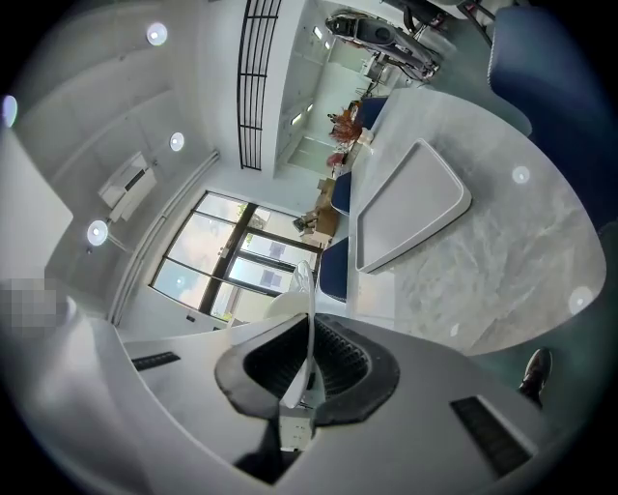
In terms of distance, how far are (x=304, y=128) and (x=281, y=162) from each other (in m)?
2.297

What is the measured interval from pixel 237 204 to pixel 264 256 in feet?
6.586

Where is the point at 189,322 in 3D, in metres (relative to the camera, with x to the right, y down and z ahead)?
(-2.728, 1.831, 2.522)

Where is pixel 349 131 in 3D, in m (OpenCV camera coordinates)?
(0.224, -0.630, 0.713)

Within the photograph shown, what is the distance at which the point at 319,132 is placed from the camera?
5777 mm

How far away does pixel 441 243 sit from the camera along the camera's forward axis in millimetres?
228

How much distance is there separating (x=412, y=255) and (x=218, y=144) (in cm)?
607.5

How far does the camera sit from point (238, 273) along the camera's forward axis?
11.771ft

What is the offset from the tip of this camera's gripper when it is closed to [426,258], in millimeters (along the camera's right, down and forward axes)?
(248, -18, 150)

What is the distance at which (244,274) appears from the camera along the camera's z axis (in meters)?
3.612

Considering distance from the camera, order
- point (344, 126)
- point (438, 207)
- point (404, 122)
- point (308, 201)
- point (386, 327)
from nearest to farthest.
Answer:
point (438, 207), point (386, 327), point (404, 122), point (344, 126), point (308, 201)

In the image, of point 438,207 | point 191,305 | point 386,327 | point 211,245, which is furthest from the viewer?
point 211,245

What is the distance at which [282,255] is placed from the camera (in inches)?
159.80

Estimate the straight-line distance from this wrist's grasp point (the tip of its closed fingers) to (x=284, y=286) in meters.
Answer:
3.850

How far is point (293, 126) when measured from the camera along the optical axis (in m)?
4.428

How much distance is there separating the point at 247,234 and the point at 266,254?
851mm

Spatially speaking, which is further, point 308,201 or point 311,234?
point 308,201

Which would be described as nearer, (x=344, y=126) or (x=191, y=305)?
(x=344, y=126)

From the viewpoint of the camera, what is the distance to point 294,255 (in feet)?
13.587

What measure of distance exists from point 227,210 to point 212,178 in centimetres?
141.9

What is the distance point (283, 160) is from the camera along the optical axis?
524.8 centimetres

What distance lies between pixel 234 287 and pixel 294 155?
5447 millimetres

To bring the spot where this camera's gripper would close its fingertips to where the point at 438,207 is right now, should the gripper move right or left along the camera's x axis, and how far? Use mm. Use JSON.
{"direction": "right", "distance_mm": 268}

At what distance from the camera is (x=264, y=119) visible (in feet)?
10.618

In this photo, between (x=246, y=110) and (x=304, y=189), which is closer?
(x=246, y=110)

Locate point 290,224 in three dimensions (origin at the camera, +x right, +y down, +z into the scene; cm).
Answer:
(-61.9, -52.9, 451.9)

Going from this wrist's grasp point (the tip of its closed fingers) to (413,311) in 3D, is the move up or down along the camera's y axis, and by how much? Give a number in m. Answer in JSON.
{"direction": "down", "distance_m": 0.090}
